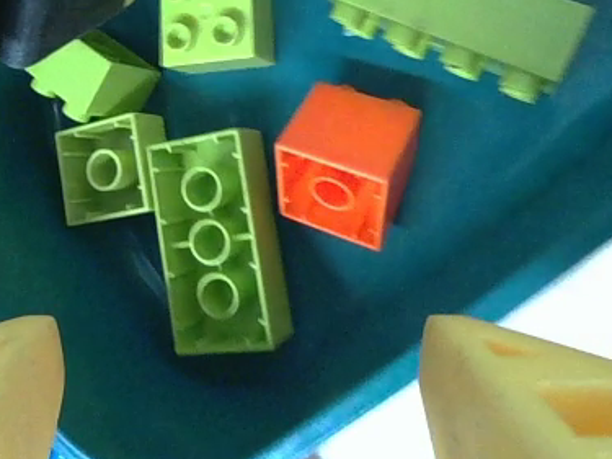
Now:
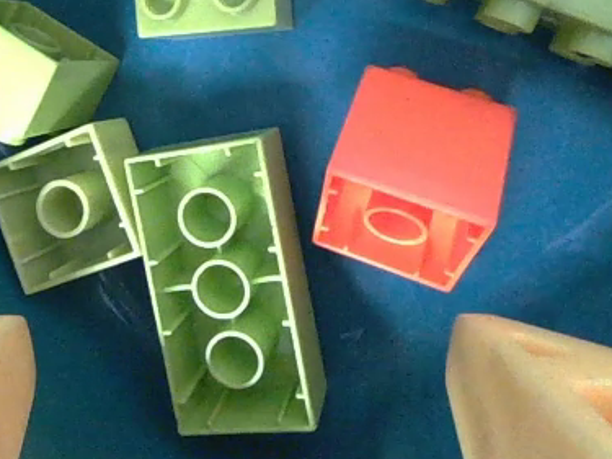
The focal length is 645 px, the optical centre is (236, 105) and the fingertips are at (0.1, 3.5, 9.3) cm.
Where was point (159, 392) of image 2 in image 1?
[163, 320]
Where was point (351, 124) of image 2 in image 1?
[297, 117]
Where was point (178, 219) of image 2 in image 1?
[182, 190]
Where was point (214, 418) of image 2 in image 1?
[202, 342]
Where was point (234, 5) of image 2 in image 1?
[225, 42]
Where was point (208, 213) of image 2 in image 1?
[203, 186]
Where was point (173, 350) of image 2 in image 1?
[176, 291]
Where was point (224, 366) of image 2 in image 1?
[213, 302]
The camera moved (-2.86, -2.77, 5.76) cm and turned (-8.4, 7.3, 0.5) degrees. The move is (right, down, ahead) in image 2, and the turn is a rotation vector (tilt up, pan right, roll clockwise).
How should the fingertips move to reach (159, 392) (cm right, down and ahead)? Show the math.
In image 1: (163, 320)
Lens distortion: small
Without the rotation = (163, 320) rotated by (8.4, -7.3, -0.5) degrees = (84, 224)
Parallax in y = 224 − 392 = -168 px
Pixels from centre = 224 − 105 = 119 px
Depth = (focal length × move down − pixels from centre × move ahead) / parallax = (645 × (-2.77) − 119 × 5.76) / (-168) = (-1786.65 − 685.44) / (-168) = -2472.09 / (-168) = 14.7 cm
Right of the camera = (x − centre x) × depth / focal length = (159 − 236) × 14.7 / 645 = -1.8 cm
Down from the camera = (y − centre y) × depth / focal length = (392 − 105) × 14.7 / 645 = 6.5 cm
From the fingertips = (right, down, depth) − fingertips = (-1.8, 6.5, 14.7) − (0.1, 3.5, 9.3) = (-1.9, 3.0, 5.4) cm
Would closing now pinch that exact spot? no
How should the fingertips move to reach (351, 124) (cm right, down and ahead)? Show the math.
In image 1: (297, 117)
Lens distortion: small
Without the rotation = (297, 117) rotated by (8.4, -7.3, -0.5) degrees = (214, 22)
Parallax in x = 214 − 351 = -137 px
Pixels from centre = 214 − 236 = -22 px
Depth = (focal length × move right − pixels from centre × move ahead) / parallax = (645 × (-2.86) − (-22) × 5.76) / (-137) = (-1844.7 − (-126.72)) / (-137) = -1717.98 / (-137) = 12.5 cm
Right of the camera = (x − centre x) × depth / focal length = (351 − 236) × 12.5 / 645 = 2.2 cm
Down from the camera = (y − centre y) × depth / focal length = (124 − 105) × 12.5 / 645 = 0.4 cm
From the fingertips = (right, down, depth) − fingertips = (2.2, 0.4, 12.5) − (0.1, 3.5, 9.3) = (2.1, -3.1, 3.2) cm
Would closing now pinch that exact spot? no
